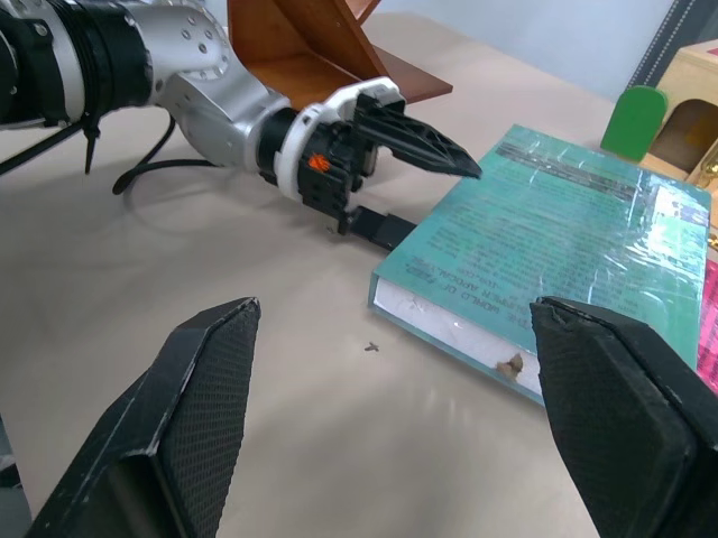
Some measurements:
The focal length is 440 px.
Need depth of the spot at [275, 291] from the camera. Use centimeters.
28.6
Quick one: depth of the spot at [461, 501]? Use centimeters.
20.4
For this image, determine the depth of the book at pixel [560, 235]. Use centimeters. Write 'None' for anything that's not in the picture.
28.6
